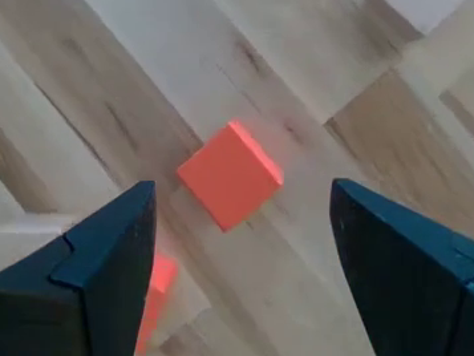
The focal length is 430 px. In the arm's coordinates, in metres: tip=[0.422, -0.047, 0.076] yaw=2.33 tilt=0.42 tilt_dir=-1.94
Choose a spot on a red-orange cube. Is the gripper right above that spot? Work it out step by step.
Red-orange cube: at (230, 174)
Going straight down, the gripper lands at: (262, 174)
Error right in the picture ~ -0.012 m
Error up in the picture ~ -0.001 m
Picture right, in the arm's axes = (cos(yaw), sin(yaw)) = (cos(2.33), sin(2.33)) = (-0.688, 0.725)
Picture up, in the arm's axes = (-sin(yaw), cos(yaw)) = (-0.725, -0.688)
Move = error right * picture right + error up * picture up = -0.012 * (-0.688, 0.725) + (-0.001) * (-0.725, -0.688) = (0.009, -0.008) m
Goal = tip + move = (0.422, -0.047) + (0.009, -0.008) = (0.431, -0.055) m
Length of the move = sqrt(0.009**2 + (-0.008)**2) = 0.012 m
Lined up (within 0.02 m)? 0.012 < 0.02, so yes
